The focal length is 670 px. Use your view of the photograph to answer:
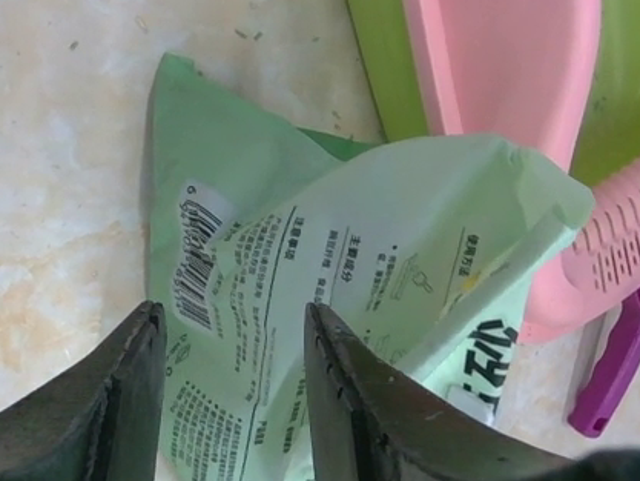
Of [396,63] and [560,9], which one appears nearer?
[560,9]

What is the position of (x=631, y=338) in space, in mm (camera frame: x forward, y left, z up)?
(563, -245, -78)

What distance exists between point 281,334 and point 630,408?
49.6 cm

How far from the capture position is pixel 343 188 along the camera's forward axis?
0.887 ft

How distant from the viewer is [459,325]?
0.200m

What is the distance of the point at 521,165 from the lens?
0.766ft

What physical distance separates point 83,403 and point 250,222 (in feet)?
0.660

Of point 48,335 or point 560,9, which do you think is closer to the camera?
point 560,9

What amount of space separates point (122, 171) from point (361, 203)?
0.133 metres

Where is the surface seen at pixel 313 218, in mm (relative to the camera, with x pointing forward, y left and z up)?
(268, 4, 9)

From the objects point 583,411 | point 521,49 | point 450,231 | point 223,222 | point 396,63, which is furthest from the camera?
point 583,411

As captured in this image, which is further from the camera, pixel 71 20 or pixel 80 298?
pixel 80 298

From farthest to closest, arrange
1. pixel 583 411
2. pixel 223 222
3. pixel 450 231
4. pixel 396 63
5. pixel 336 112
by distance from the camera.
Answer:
1. pixel 583 411
2. pixel 336 112
3. pixel 396 63
4. pixel 223 222
5. pixel 450 231

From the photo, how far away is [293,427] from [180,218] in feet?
0.350

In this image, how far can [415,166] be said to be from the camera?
0.262m

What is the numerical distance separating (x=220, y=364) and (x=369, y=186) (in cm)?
10.7

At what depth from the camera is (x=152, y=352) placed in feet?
0.400

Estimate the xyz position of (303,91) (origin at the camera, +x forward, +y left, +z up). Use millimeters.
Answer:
(381, 11, 85)

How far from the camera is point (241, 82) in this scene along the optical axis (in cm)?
35.7

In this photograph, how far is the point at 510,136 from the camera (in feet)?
1.094

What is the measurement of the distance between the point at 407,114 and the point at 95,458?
1.090ft

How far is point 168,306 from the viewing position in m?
0.325

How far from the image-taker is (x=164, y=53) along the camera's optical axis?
32.9cm
